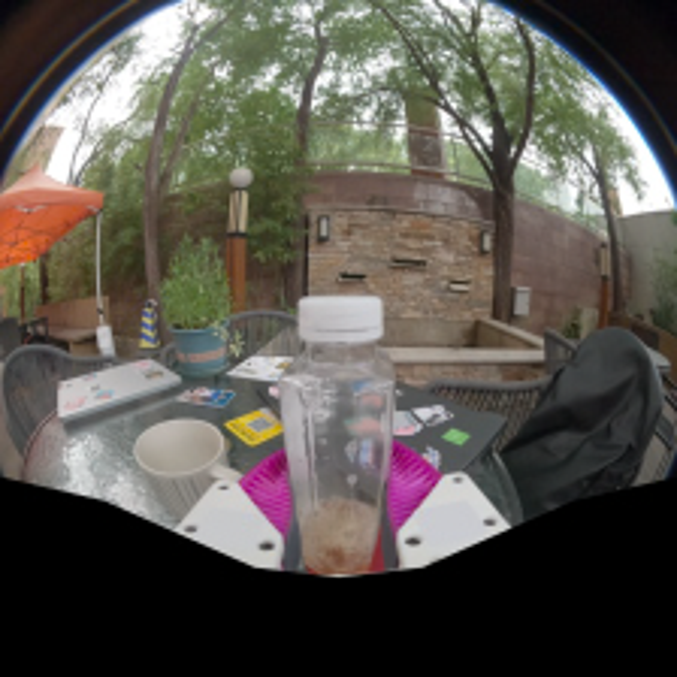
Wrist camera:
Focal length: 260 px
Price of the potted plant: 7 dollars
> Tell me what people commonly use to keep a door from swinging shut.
People commonly use a doorstop to keep a door from swinging shut.
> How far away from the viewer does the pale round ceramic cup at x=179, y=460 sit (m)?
~0.2 m.
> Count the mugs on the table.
There is one mug on the table.
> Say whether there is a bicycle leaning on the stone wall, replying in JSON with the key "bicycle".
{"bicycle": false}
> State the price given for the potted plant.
The potted plant is priced at 7 dollars.
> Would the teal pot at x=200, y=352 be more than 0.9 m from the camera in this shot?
No.
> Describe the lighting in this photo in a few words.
Soft, overcast daylight.
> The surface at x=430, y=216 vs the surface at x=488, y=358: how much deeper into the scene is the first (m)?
~1.4 m.
